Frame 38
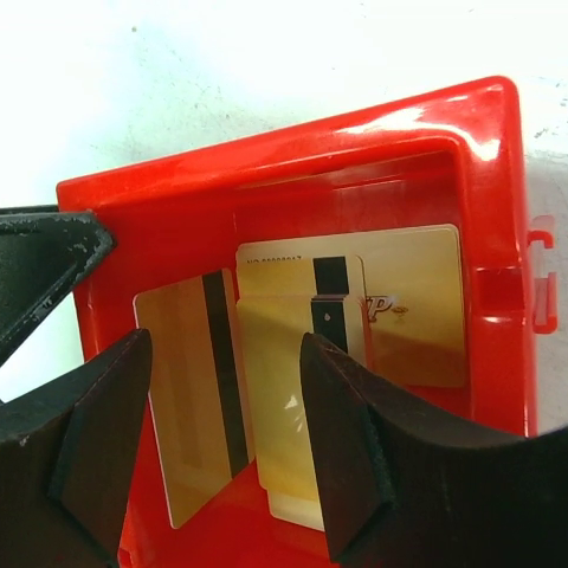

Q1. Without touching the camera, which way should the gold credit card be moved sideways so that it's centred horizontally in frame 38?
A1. right

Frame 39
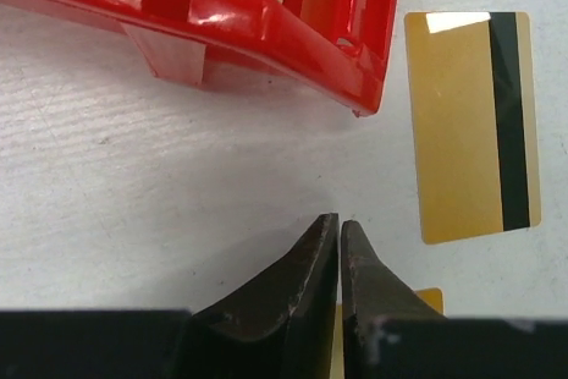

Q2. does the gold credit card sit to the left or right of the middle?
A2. right

